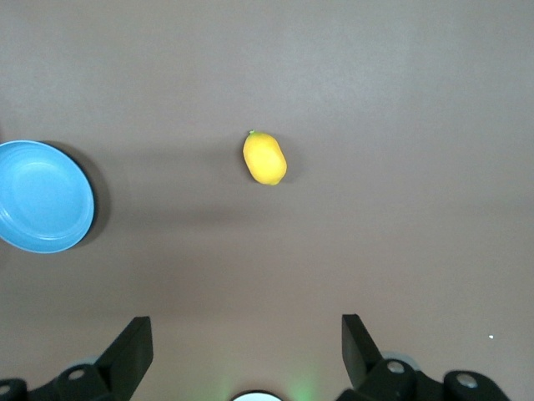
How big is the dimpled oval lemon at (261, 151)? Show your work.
Actual span ~ 8.9 cm
Opposite edges: (252, 131), (276, 184)
Span in the image = sqrt((276 - 252)**2 + (184 - 131)**2) = 58 px
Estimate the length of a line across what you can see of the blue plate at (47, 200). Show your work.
Actual span ~ 19.2 cm
Opposite edges: (47, 144), (47, 252)
Span in the image = 252 - 144 = 108 px
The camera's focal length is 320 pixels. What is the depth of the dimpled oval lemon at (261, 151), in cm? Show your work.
Depth = focal length * actual span / span in the image = 320 * 8.9 / 58 = 49.1 cm
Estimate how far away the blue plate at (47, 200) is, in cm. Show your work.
Depth = focal length * actual span / span in the image = 320 * 19.2 / 108 = 56.9 cm
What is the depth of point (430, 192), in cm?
56.2
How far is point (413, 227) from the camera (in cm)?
58.0
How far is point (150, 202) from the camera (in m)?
0.569
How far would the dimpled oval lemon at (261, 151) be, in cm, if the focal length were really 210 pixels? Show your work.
Depth = focal length * actual span / span in the image = 210 * 8.9 / 58 = 32.2 cm
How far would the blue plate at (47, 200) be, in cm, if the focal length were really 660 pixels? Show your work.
Depth = focal length * actual span / span in the image = 660 * 19.2 / 108 = 117.3 cm
